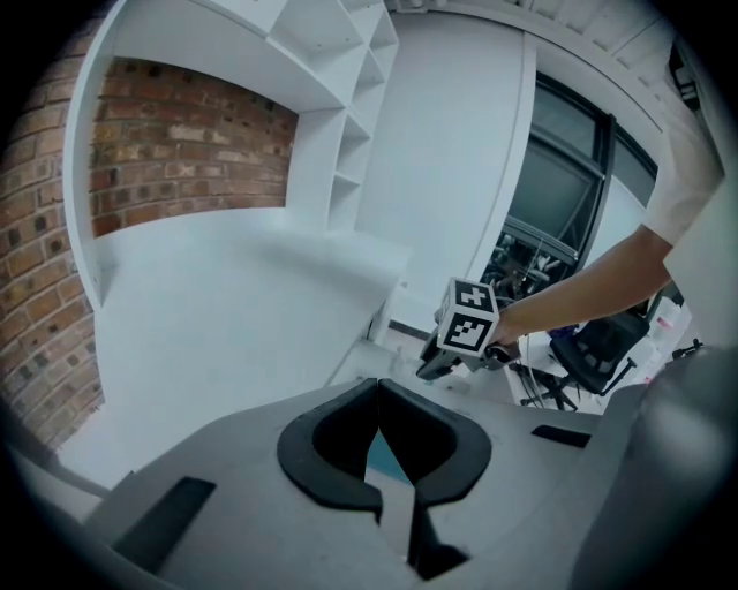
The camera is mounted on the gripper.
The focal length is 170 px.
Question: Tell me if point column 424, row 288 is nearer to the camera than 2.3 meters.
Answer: Yes

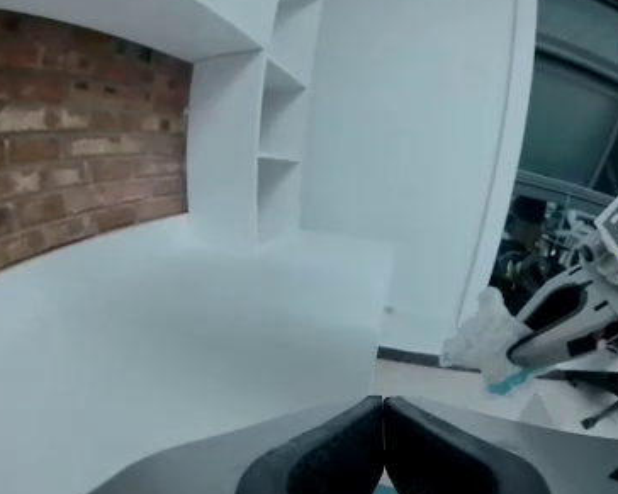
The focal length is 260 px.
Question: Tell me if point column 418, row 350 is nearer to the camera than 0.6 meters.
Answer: No

